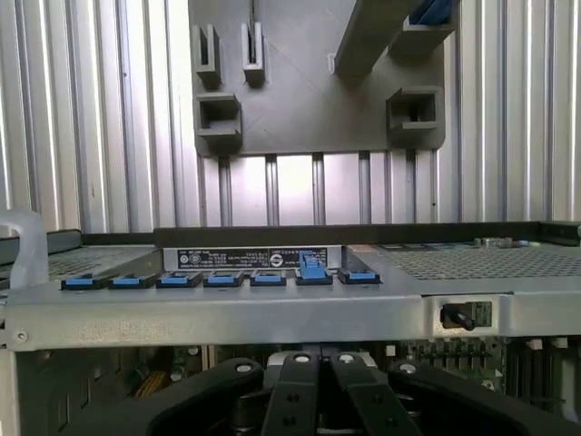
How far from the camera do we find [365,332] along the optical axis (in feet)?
0.438

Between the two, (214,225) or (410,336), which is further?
(214,225)

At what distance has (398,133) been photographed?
0.901 feet

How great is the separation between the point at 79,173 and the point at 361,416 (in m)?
0.301

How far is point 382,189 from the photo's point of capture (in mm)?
301

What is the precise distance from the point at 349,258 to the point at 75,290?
0.168 metres

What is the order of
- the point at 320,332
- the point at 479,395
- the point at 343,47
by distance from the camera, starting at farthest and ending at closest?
the point at 343,47 → the point at 320,332 → the point at 479,395

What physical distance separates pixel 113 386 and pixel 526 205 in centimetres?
33.9

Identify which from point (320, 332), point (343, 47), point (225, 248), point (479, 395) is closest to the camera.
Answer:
point (479, 395)

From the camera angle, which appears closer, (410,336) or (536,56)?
(410,336)

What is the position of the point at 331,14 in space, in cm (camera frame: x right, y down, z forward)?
(3.3, -16.6, 28.4)

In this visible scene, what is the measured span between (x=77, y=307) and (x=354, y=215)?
218 mm

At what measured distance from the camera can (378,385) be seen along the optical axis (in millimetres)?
96

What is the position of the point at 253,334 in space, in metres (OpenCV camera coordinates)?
(-0.014, 0.042, 0.132)

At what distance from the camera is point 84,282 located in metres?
0.152

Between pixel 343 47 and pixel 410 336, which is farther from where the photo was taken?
pixel 343 47

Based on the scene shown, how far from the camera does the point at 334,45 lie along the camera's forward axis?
0.287 metres

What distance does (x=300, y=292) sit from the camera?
0.470 ft

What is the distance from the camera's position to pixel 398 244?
0.282 meters

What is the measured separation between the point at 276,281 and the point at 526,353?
0.829 feet

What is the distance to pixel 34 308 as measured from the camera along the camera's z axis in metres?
0.131

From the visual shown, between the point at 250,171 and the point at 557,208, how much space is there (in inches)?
10.39

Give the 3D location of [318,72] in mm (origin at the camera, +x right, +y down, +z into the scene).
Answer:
(22, -121, 289)
